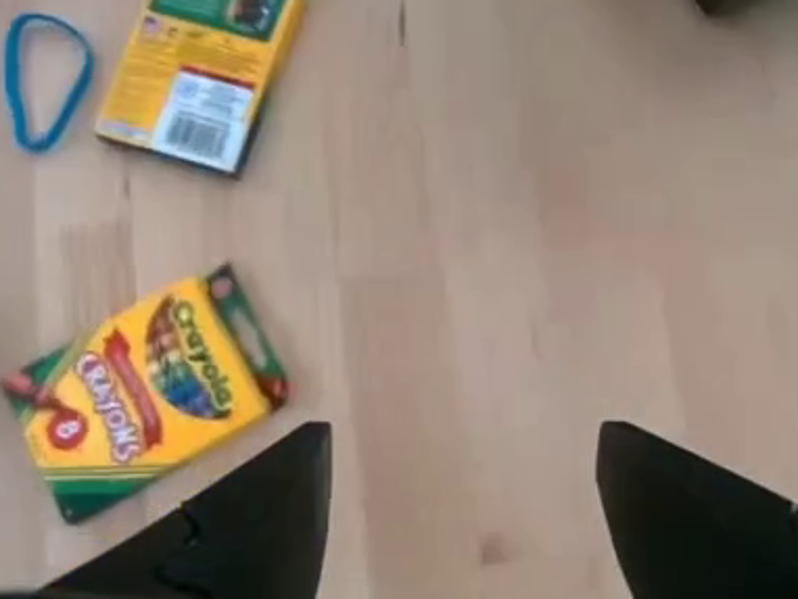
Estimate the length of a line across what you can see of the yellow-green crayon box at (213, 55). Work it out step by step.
Physical span ≈ 7.2 cm
Edge pixels: (136, 25), (272, 79)
Span in pixels = √((272 − 136)² + (79 − 25)²) = 146 px
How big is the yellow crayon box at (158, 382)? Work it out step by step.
Physical span ≈ 10.9 cm
Edge pixels: (35, 454), (257, 326)
Span in pixels = √((257 − 35)² + (454 − 326)²) = 256 px
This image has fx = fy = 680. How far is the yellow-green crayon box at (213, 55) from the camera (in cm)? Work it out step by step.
Depth = focal length × physical span / span in pixels = 680 × 7.2 / 146 = 33.5 cm
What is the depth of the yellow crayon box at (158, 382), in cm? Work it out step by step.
Depth = focal length × physical span / span in pixels = 680 × 10.9 / 256 = 29.0 cm
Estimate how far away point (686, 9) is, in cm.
31.9
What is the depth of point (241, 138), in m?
0.309
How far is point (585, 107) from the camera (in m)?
0.313
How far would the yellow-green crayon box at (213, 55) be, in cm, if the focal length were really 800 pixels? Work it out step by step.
Depth = focal length × physical span / span in pixels = 800 × 7.2 / 146 = 39.5 cm
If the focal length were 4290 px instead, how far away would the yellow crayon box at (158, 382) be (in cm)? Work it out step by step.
Depth = focal length × physical span / span in pixels = 4290 × 10.9 / 256 = 182.7 cm
